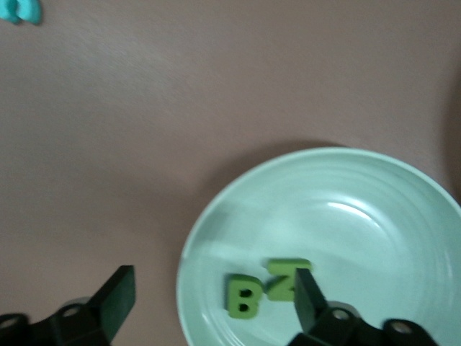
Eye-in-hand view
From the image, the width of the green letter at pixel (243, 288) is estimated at 2 cm.
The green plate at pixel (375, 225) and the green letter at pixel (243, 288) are 10 cm apart.
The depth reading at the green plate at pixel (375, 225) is 19 cm.
